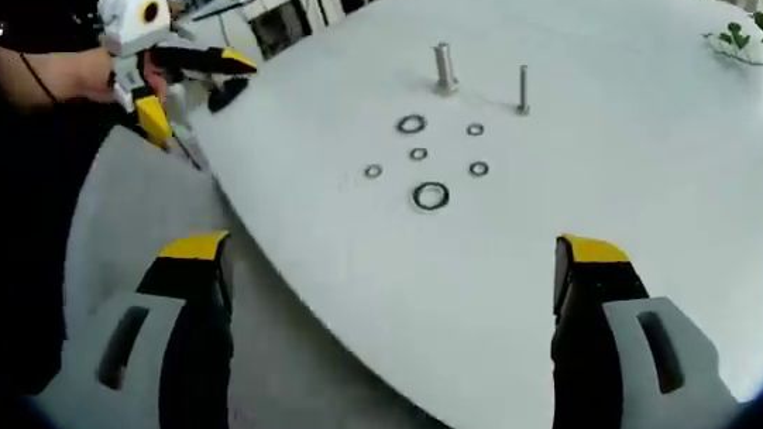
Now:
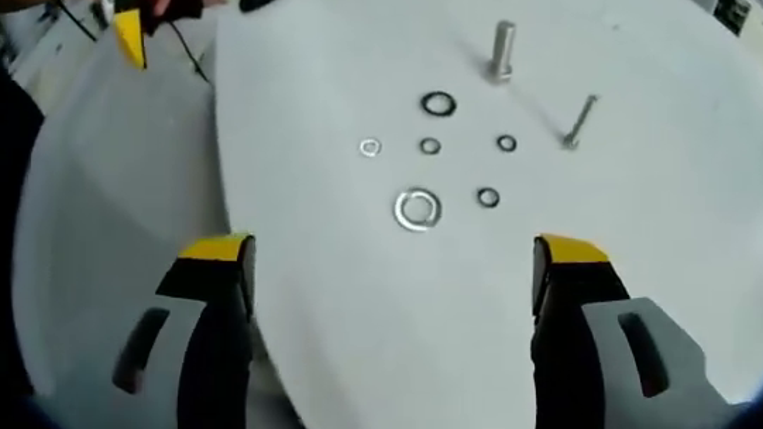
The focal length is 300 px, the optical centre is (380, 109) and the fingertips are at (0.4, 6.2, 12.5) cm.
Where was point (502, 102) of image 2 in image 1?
[459, 105]
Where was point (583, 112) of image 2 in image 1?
[522, 81]
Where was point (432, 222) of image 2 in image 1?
[444, 201]
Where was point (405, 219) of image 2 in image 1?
[422, 207]
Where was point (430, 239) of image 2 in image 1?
[447, 214]
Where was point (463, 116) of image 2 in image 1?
[433, 125]
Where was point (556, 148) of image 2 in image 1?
[514, 118]
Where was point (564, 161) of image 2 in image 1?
[525, 125]
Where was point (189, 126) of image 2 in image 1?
[204, 207]
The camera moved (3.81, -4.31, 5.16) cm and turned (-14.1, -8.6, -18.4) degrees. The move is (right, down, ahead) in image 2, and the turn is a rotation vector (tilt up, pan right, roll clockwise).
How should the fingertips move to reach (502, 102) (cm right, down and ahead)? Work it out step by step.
Same point in image 1: (459, 105)
Lens distortion: small
Corrected for the turn = (459, 105) rotated by (14.1, 8.6, 18.4) degrees = (521, 64)
Shift in y = 64 - 102 = -38 px
Pixels from centre = 64 - 109 = -45 px
Depth = (focal length * move down - pixels from centre * move ahead) / shift = (300 * (-4.31) - (-45) * 5.16) / (-38) = (-1293 - (-232.2)) / (-38) = -1060.8 / (-38) = 27.9 cm
Right of the camera: about 12.1 cm
Down from the camera: about -0.7 cm
Offset = (right, down, depth) - fingertips = (12.1, -0.7, 27.9) - (0.4, 6.2, 12.5) = (11.7, -6.9, 15.4) cm
Between the fingers? no
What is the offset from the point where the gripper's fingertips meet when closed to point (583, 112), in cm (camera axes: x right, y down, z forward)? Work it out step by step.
Same point in image 1: (522, 81)
Lens distortion: large, but it mostly cancels out here
Corrected for the turn = (522, 81) rotated by (14.1, 8.6, 18.4) degrees = (603, 60)
Shift in y = 60 - 112 = -52 px
Pixels from centre = 60 - 109 = -49 px
Depth = (focal length * move down - pixels from centre * move ahead) / shift = (300 * (-4.31) - (-49) * 5.16) / (-52) = (-1293 - (-252.84)) / (-52) = -1040.16 / (-52) = 20.0 cm
Right of the camera: about 16.2 cm
Down from the camera: about 0.2 cm
Offset = (right, down, depth) - fingertips = (16.2, 0.2, 20.0) - (0.4, 6.2, 12.5) = (15.8, -6.0, 7.5) cm
Between the fingers? no
